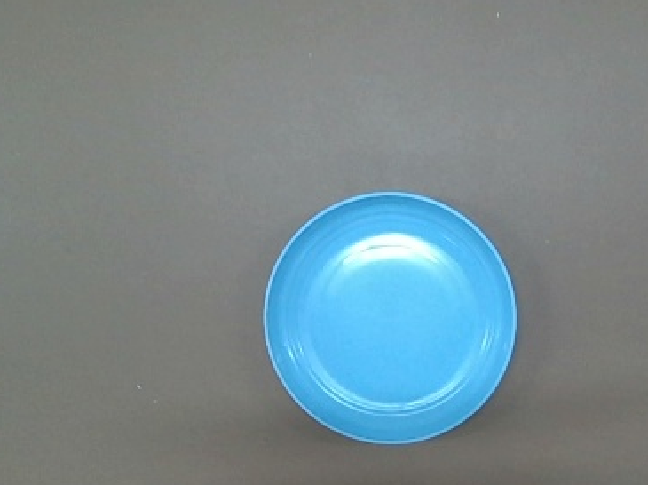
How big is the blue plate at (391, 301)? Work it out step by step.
Real size ~ 19.7 cm
Edges: (390, 192), (390, 443)
Size in the image = 443 - 192 = 251 px
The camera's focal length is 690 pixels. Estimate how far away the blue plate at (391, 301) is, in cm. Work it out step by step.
Depth = focal length * real size / size in the image = 690 * 19.7 / 251 = 54.2 cm
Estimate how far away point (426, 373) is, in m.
0.558
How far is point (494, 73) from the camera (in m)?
0.540
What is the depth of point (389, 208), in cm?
53.7
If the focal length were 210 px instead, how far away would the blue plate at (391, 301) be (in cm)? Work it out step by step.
Depth = focal length * real size / size in the image = 210 * 19.7 / 251 = 16.5 cm
